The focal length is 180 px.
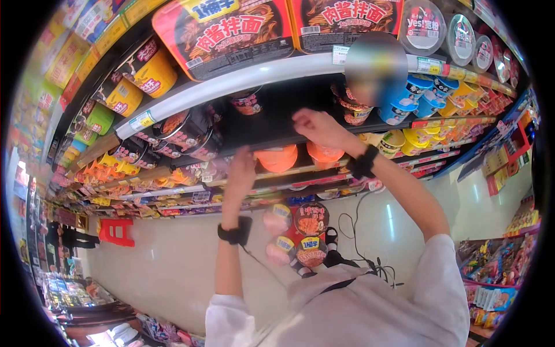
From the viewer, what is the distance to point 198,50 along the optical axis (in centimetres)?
21.9

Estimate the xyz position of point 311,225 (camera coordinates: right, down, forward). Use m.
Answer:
(0.147, 0.229, 0.691)

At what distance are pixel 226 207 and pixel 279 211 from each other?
508mm

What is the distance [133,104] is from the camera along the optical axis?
1.062ft

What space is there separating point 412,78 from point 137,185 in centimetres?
124.3

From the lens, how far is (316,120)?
359mm

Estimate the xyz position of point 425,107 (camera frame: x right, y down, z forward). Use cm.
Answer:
(49.2, -20.5, 39.7)

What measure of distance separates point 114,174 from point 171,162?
0.399m

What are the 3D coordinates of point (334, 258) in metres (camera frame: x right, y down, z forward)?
(0.425, 0.647, 1.129)

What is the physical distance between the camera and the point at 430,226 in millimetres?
228

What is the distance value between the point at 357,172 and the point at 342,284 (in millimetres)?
359

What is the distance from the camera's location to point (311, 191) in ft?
3.845

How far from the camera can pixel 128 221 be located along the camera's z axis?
171.4 centimetres

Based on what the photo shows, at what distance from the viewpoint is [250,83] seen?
0.309m

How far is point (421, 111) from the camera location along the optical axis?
43.0 centimetres

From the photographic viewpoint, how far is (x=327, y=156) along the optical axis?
60.5 centimetres
